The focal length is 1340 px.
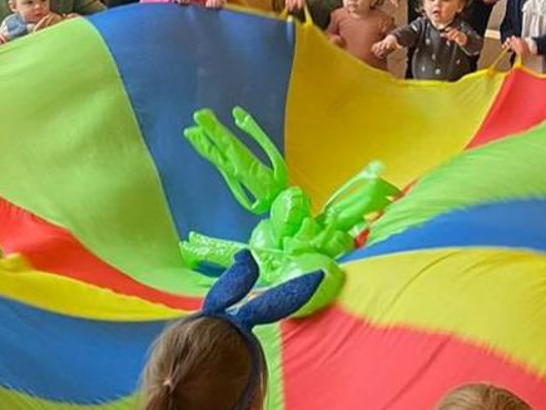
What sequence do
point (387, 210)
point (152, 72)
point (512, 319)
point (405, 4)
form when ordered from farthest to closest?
point (405, 4) → point (152, 72) → point (387, 210) → point (512, 319)

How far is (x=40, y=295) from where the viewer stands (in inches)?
101

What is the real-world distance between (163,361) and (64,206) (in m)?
1.55

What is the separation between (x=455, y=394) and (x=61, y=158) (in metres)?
1.75

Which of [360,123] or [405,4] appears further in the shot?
[405,4]

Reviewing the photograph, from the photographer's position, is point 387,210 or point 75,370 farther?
point 387,210

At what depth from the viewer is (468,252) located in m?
2.53

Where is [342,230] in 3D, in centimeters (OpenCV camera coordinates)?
(15, 5, 288)

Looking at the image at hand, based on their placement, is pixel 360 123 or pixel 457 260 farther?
pixel 360 123

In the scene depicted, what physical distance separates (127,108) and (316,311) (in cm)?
104

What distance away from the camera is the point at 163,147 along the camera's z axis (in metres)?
3.35

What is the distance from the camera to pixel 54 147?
3291 mm

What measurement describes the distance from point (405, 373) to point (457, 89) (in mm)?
1545

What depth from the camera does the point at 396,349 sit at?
2374 millimetres

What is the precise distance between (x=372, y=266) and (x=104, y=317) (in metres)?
0.53

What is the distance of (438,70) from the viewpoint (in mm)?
4177

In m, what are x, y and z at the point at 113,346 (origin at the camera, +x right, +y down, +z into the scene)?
(-0.30, 0.27, 2.54)

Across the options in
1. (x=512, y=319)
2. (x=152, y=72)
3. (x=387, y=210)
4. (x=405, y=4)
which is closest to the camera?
(x=512, y=319)

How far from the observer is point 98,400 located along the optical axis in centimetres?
240

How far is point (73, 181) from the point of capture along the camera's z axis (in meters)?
3.22

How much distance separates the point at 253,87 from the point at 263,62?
3.4 inches

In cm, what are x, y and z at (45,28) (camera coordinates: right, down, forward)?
(-62, -48, 365)

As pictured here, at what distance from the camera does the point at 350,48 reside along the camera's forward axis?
423cm
